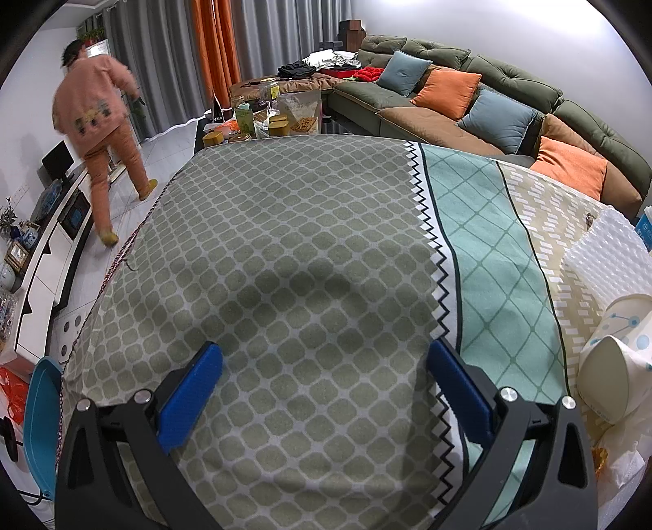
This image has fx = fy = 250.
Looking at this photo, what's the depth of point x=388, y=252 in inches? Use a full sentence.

From the look of it, point x=388, y=252 is 5.2 in from the camera.

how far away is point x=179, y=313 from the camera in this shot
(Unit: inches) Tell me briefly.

The range from the camera to point x=179, y=313 is 4.4 in.

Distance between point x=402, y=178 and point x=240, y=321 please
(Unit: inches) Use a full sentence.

The vector from point x=402, y=178 to point x=240, y=321 has a length of 5.9 in.

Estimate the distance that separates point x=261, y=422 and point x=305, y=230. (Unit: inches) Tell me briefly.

The straight-line distance between point x=261, y=422 and point x=305, y=230 is 4.1 in.

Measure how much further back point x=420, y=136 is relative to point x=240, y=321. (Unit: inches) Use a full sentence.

The camera's distance to point x=420, y=136 is greater than its distance to point x=240, y=321 by 38.3 in.

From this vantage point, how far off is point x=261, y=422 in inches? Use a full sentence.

From the viewpoint of this photo, point x=261, y=422 is 3.4 in away.

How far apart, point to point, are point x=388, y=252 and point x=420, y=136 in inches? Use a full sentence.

The direct distance between point x=388, y=252 and point x=420, y=136 works out to 49.4 in.

